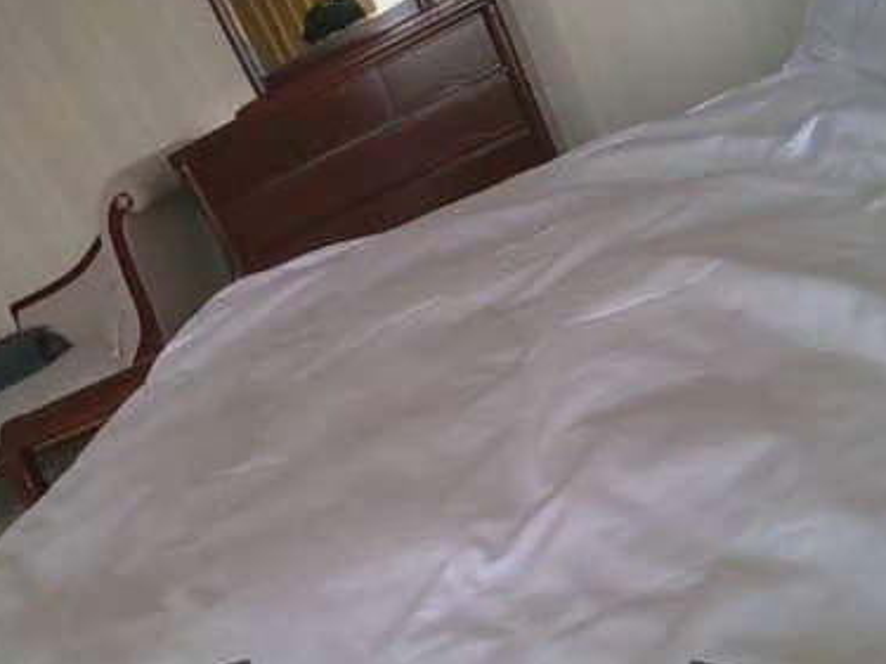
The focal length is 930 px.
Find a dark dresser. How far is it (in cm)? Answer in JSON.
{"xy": [381, 131], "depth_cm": 290.3}
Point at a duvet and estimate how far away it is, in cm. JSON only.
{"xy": [629, 367], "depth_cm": 65.6}
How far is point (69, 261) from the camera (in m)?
3.773
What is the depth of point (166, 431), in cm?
104.8
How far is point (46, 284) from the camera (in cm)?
384.2
